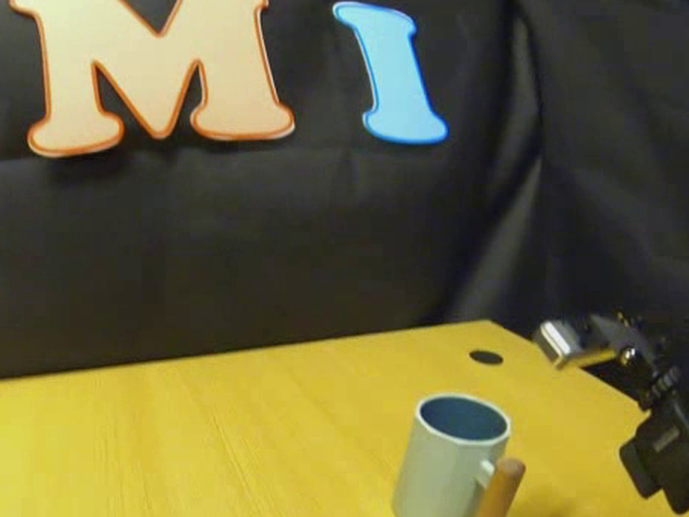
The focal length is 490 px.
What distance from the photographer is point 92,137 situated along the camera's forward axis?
0.519 metres

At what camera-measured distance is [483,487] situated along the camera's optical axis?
29.3 cm

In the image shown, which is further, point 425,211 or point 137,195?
point 425,211

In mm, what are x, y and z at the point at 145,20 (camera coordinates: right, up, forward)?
(-205, 367, 528)

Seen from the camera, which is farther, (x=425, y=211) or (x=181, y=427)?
(x=425, y=211)

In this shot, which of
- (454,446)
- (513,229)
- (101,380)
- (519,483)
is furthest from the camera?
(513,229)

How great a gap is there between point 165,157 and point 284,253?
0.223m

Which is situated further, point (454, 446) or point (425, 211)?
point (425, 211)

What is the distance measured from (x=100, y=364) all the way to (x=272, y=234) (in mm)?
318

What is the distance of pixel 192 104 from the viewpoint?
1.905ft

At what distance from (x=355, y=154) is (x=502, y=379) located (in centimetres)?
39.9

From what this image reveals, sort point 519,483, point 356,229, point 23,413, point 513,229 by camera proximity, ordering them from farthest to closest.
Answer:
point 513,229, point 356,229, point 23,413, point 519,483

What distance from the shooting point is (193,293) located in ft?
2.075

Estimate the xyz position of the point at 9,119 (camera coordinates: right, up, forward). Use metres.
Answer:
(-0.362, 0.215, 0.457)

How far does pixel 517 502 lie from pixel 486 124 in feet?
2.225

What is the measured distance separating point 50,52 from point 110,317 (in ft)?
1.345

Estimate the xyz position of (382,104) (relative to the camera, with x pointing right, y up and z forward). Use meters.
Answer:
(0.077, 0.265, 0.714)

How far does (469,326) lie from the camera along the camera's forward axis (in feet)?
2.731

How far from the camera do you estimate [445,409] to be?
1.115 ft

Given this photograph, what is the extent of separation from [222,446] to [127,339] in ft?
0.940

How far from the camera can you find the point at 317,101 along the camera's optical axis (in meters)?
0.669

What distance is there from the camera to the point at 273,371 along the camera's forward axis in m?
0.582

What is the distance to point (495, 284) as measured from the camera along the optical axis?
877mm
